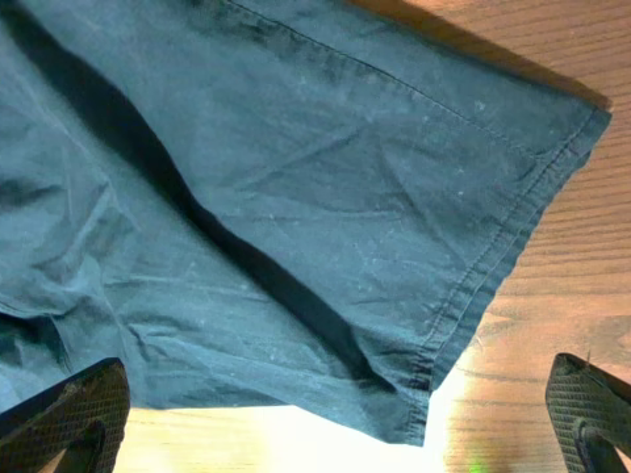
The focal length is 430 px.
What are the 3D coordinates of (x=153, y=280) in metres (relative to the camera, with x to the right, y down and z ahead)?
(-0.094, 0.026, 0.252)

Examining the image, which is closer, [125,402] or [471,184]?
[125,402]

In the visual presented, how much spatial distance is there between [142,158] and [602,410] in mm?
222

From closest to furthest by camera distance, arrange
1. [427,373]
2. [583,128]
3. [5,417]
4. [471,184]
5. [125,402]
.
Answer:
[5,417]
[125,402]
[583,128]
[471,184]
[427,373]

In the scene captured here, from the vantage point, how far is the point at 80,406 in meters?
0.082

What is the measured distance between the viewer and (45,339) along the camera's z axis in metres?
0.300

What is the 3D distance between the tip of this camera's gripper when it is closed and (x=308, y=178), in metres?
0.149

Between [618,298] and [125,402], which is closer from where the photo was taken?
[125,402]

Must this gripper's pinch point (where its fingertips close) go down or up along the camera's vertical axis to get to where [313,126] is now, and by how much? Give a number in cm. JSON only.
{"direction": "up", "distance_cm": 9.0}

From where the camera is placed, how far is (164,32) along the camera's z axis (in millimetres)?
197

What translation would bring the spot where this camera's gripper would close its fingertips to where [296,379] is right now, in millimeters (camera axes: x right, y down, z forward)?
(-16, 58, 183)

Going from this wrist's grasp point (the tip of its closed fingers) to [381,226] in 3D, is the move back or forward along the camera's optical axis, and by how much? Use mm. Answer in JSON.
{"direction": "forward", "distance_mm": 145}

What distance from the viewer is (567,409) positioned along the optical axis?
0.272 feet

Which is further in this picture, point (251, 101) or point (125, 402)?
point (251, 101)

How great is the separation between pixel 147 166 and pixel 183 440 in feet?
0.848

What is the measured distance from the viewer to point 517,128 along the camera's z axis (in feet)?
0.673

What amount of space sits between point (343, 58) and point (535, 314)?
0.624 ft

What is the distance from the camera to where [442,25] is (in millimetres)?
203

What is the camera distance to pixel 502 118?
0.672 ft

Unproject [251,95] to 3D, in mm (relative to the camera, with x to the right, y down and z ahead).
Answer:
(-31, -69, 208)

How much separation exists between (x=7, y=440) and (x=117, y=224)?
0.194m

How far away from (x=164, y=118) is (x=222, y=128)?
3.2cm

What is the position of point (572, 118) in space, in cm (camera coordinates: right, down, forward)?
(12.4, -5.7, 19.8)

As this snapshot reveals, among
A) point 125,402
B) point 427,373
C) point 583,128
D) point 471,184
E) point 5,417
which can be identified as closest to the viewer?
point 5,417

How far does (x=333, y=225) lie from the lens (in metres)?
0.242

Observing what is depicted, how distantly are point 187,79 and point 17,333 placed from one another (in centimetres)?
22.4

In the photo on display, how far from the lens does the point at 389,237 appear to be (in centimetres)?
24.4
